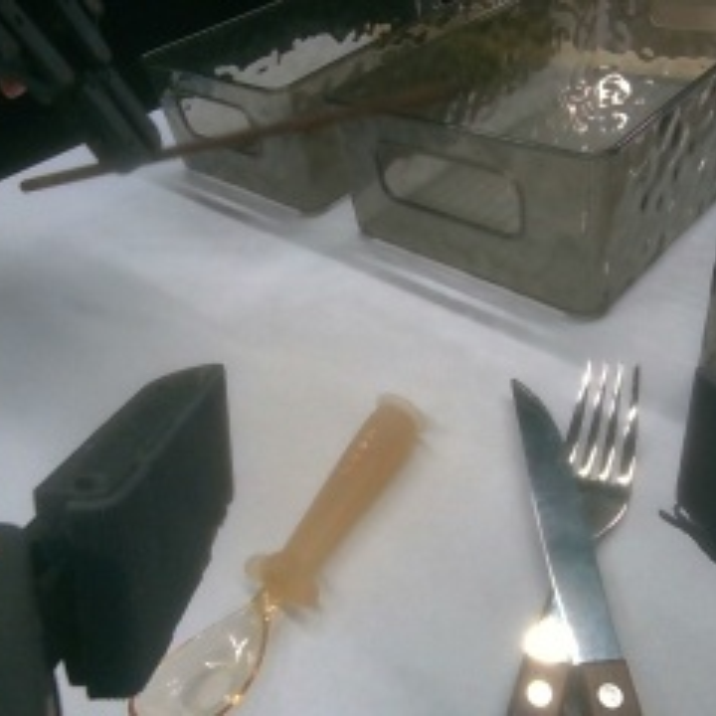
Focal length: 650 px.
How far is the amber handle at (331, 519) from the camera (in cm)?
22.9
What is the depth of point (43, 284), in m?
0.38
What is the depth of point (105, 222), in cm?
42.6
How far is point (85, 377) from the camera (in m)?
0.31
